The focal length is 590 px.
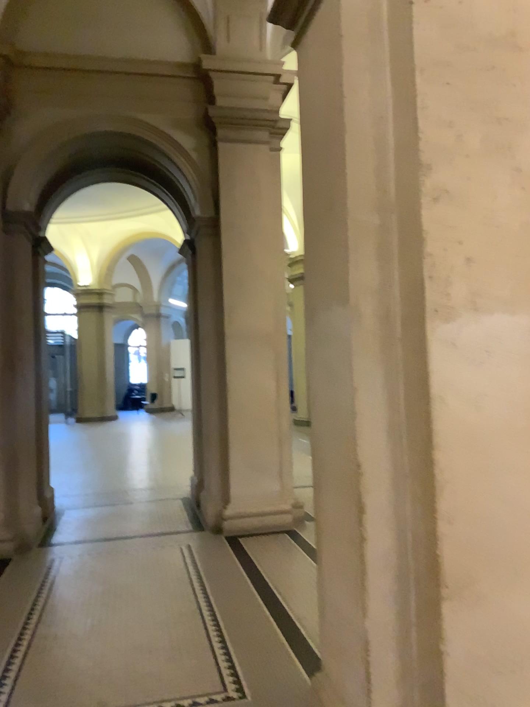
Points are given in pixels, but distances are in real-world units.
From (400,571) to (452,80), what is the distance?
1.70 metres

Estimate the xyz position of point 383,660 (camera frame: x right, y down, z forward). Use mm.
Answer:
(413, 1083, 2027)

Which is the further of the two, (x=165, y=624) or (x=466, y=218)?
(x=165, y=624)

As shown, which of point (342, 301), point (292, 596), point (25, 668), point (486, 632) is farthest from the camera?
point (292, 596)

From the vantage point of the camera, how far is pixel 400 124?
79.3 inches

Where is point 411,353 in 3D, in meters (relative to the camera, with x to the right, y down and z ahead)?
(0.51, 0.03, 2.05)

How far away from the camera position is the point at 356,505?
2.08 meters

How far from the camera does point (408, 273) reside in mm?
2023

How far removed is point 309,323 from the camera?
2.42 metres

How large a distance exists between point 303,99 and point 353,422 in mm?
1284

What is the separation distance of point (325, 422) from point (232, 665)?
5.45ft

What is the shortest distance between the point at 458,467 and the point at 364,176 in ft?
3.48

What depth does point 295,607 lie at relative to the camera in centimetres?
385

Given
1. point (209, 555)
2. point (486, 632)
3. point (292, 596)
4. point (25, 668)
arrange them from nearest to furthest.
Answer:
1. point (486, 632)
2. point (25, 668)
3. point (292, 596)
4. point (209, 555)

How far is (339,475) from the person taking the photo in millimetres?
2236

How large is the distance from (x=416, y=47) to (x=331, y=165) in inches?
19.9

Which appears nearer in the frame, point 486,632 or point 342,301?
point 486,632

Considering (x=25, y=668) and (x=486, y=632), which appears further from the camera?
(x=25, y=668)

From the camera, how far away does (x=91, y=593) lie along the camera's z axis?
4137 mm

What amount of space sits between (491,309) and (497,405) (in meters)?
0.33

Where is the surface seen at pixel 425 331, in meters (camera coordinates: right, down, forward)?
(0.54, -0.05, 1.96)

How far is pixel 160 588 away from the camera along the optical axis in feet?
13.8

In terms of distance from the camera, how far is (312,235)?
2365 mm
